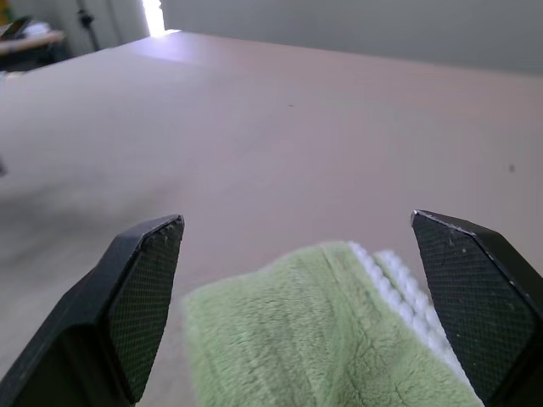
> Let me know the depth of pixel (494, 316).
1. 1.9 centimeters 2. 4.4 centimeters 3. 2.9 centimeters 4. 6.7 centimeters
4. 6.7 centimeters
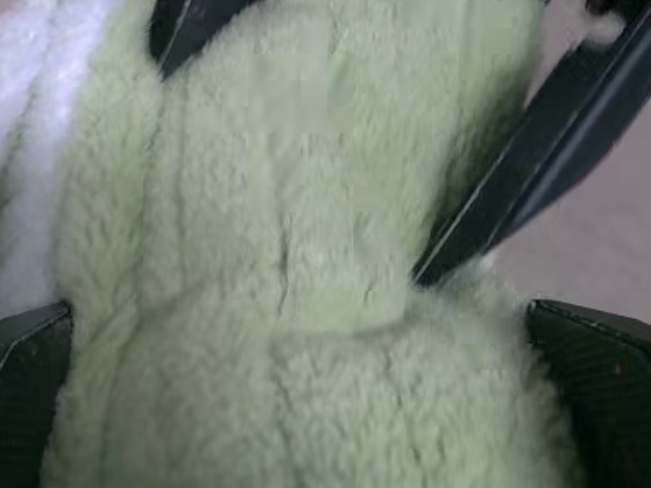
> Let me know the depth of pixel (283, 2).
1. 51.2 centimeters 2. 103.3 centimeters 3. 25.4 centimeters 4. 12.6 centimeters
4. 12.6 centimeters
